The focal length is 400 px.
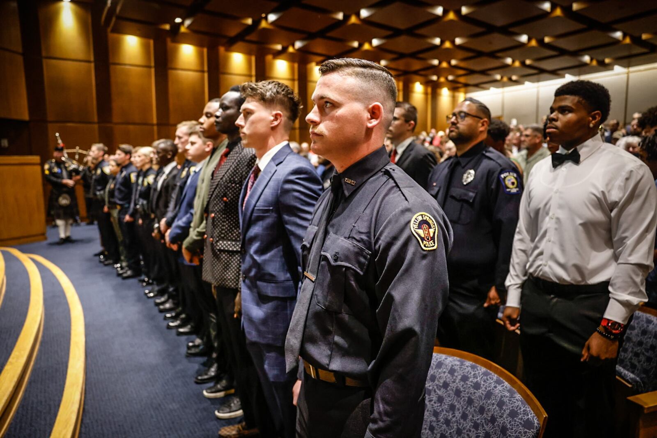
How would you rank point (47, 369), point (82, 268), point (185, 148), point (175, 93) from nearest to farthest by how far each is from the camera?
1. point (47, 369)
2. point (185, 148)
3. point (82, 268)
4. point (175, 93)

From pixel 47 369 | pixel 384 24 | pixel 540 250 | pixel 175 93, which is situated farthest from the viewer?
pixel 175 93

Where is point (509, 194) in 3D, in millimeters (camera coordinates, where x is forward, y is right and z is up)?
(2066, 928, 128)

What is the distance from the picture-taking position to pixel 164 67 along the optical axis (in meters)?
10.0

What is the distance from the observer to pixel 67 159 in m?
7.54

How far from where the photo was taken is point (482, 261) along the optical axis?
2.09m

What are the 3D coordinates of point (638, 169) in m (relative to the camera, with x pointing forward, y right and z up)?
(1.47, 1.13, 0.18)

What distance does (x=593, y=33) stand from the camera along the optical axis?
863 cm

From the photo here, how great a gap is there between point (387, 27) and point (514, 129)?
3.39 m

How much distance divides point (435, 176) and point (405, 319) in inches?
68.7

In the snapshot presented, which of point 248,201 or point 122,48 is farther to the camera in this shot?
point 122,48

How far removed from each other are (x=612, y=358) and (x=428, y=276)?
45.3 inches

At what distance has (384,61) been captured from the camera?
1113 centimetres

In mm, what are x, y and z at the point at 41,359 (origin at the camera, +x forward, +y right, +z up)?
(2977, -2123, -1040)

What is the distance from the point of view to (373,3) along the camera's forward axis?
7.25 meters

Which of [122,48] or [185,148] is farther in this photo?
[122,48]

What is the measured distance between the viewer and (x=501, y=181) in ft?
6.84

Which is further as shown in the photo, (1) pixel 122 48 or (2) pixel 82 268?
(1) pixel 122 48

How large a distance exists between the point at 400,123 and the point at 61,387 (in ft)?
9.77

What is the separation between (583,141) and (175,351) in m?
3.07

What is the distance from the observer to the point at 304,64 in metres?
11.6

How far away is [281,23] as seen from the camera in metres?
8.16

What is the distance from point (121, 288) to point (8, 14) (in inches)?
255
